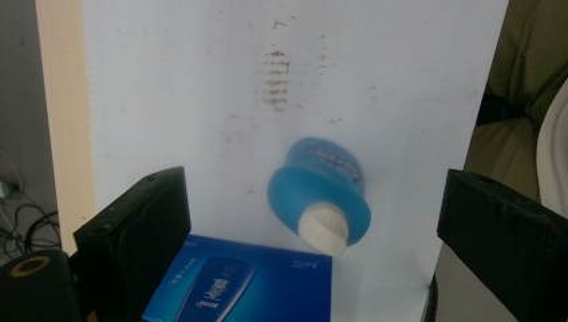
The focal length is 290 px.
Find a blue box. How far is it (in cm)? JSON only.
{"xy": [231, 281], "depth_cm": 33.5}
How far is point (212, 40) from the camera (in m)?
0.361
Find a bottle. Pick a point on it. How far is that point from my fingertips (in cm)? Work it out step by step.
Where the fingertips would meet: at (310, 178), depth ≈ 11.2 cm
Bottle: at (316, 185), depth ≈ 21.7 cm
Forward = object depth − fingertip depth = 21.7 − 11.2 = 10.5 cm
Right of the fingertips ≈ 1.5 cm
Down from the fingertips ≈ 1.2 cm
Distance = √(forward² + right² + down²) = √(10.5² + 1.5² + 1.2²) = 10.7 cm
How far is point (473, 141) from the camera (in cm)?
47.0
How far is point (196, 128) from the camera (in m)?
0.391
